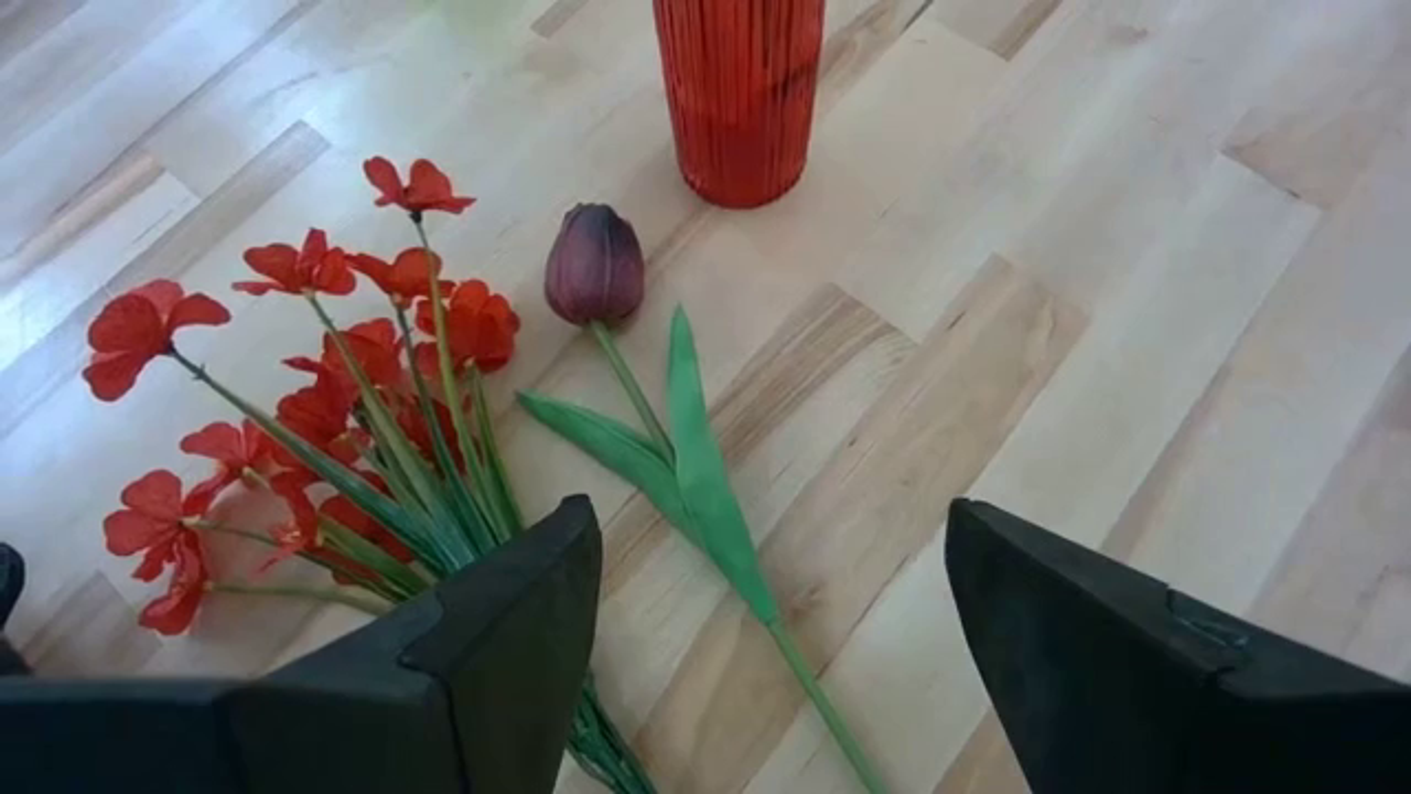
Input: Need depth of the dark purple tulip bud from the camera. A rough figure will do. Tell me briefly.
Output: 24 cm.
Input: Any idea how wide the dark purple tulip bud is? A rough figure will do. Tell me briefly.
Output: Approximately 3 cm.
Input: Camera-to-red flower stem located at (331, 596) range? A rough figure will do. Use a full sentence.
Output: The red flower stem located at (331, 596) sits about 24 cm away.
